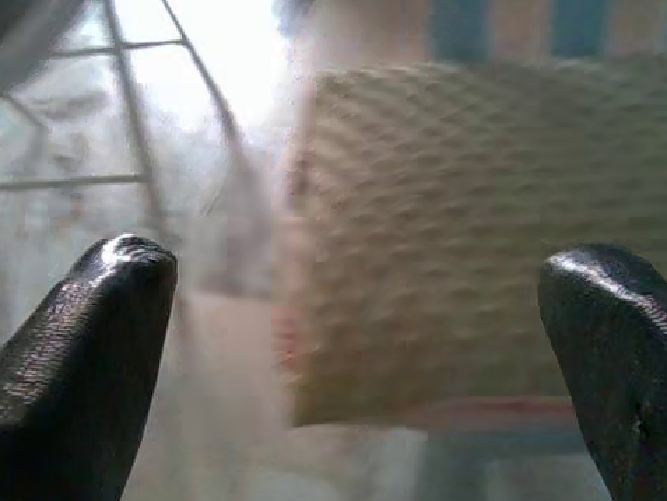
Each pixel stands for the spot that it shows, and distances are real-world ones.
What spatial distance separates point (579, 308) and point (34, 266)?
959mm

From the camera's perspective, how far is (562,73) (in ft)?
1.29

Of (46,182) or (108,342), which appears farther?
(46,182)

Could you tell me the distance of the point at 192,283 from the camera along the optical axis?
2.774 ft

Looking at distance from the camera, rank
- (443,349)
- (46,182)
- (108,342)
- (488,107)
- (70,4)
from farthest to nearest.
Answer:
1. (46,182)
2. (70,4)
3. (488,107)
4. (443,349)
5. (108,342)

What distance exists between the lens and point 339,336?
0.30m

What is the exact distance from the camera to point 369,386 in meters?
0.30

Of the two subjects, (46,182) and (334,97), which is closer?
(334,97)

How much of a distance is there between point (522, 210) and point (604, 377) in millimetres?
250

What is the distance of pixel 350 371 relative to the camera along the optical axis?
29.7 cm

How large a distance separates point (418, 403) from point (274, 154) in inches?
28.84

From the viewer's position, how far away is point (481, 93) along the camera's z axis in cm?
39.0

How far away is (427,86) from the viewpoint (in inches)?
15.90

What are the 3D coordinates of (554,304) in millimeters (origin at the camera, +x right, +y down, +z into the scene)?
(37, 9, 97)

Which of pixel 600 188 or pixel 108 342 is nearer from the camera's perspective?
pixel 108 342

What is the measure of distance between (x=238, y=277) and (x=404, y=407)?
575 millimetres

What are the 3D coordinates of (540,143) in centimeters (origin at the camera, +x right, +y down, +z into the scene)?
(12.5, -6.5, 34.7)

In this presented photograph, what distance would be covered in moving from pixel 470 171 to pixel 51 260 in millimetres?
776

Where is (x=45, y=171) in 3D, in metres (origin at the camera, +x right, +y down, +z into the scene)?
(-0.526, -0.144, 1.030)

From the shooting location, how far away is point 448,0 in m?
0.42

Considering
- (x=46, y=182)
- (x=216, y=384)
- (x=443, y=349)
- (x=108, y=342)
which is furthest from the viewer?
(x=46, y=182)

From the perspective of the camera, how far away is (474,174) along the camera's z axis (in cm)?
33.9

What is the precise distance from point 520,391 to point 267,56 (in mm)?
1001
